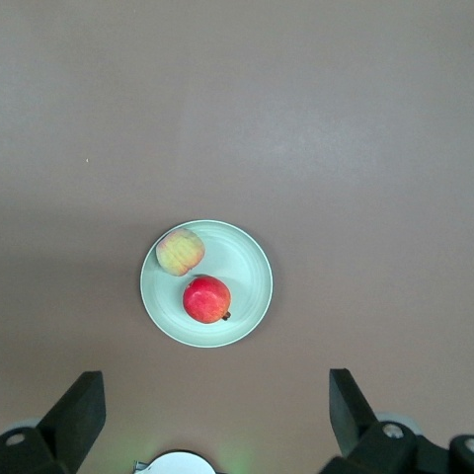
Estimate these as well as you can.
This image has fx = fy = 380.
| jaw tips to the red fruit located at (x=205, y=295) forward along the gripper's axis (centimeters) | 44 |
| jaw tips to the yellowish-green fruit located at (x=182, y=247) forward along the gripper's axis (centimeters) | 44 |
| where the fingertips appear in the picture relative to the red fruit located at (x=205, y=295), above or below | below |
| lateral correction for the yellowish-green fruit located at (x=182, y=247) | left |
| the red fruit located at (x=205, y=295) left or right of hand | left |
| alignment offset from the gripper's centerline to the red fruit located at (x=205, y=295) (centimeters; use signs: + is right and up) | -4, -8 |
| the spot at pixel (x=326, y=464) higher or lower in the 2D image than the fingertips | lower |
